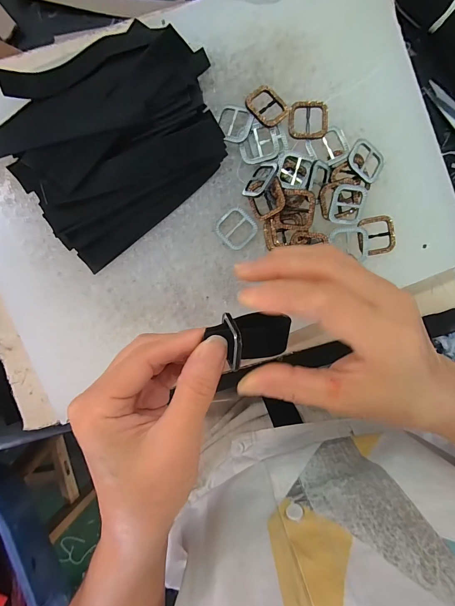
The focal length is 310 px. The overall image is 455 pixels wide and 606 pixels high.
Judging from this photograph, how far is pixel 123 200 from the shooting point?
0.224 m

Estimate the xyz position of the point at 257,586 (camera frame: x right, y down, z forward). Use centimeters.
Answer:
(1.9, 17.9, 19.4)

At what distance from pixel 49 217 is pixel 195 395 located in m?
0.168

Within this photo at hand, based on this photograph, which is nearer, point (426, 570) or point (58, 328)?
point (426, 570)

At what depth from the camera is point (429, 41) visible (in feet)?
0.876

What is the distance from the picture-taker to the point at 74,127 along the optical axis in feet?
0.685

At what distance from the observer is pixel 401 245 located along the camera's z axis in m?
0.239

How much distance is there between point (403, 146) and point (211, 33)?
0.545 ft

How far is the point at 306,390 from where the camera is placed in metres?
0.160

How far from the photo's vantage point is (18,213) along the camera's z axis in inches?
9.28

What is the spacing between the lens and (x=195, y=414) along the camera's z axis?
152 mm

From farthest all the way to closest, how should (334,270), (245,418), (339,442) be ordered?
(245,418), (339,442), (334,270)

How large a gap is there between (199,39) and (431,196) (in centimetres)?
21.1

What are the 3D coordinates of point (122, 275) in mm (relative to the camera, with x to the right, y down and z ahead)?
(-82, -22, 238)

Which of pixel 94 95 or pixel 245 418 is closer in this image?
pixel 94 95

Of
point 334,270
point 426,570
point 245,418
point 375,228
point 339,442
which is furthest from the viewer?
point 245,418

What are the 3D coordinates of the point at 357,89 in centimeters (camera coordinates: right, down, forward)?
(9.7, -16.0, 23.0)

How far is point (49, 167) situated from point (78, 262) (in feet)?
0.223

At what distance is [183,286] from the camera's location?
0.240 m

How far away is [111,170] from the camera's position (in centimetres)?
21.5

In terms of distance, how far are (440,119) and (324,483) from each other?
0.331 meters

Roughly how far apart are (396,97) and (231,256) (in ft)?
0.563

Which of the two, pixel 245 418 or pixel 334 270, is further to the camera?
pixel 245 418
